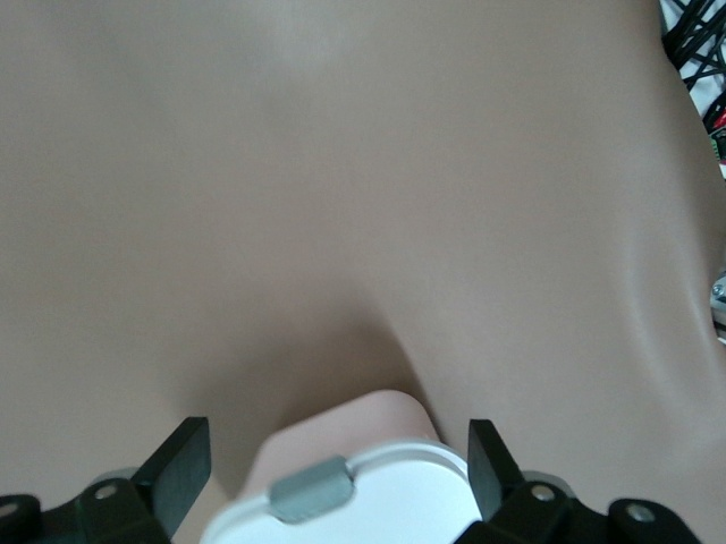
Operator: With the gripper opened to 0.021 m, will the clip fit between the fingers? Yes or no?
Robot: no
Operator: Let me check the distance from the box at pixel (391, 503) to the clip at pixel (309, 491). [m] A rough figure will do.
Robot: about 0.06 m
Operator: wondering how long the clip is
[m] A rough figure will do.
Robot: about 0.07 m
